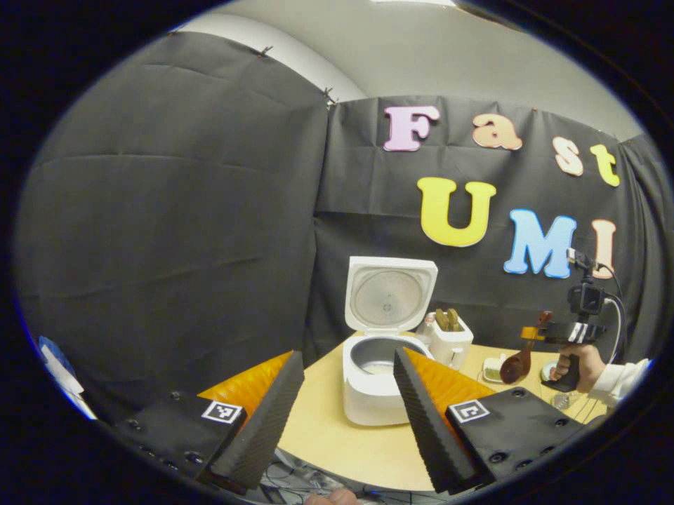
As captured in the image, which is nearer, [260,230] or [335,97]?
[260,230]

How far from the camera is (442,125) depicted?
0.870m

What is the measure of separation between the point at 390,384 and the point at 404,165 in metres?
1.022

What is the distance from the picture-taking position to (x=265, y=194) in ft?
2.944

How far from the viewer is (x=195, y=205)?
0.640 meters

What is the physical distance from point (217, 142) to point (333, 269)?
0.885m

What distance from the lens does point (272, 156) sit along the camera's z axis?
0.887 metres

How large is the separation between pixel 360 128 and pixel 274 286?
1.067 metres

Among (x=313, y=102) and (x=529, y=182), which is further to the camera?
(x=313, y=102)

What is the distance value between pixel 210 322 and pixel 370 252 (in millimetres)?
802

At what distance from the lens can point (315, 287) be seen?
123.5 cm

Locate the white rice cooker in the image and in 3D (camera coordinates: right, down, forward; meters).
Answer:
(380, 400), at (0.082, 0.332, 0.345)

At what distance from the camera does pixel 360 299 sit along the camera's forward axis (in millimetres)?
612

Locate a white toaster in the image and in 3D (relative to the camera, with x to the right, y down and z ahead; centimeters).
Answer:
[450, 344], at (35.9, 33.3, 59.3)

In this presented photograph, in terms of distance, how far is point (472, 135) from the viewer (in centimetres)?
79.7

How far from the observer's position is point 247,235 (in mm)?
847

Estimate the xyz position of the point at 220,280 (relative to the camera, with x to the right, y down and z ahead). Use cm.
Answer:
(-43.7, 11.6, 75.5)

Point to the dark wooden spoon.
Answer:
(517,365)

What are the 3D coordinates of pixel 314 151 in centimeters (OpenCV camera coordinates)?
(-13.1, -63.3, 111.3)

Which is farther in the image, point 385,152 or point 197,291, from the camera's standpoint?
point 385,152
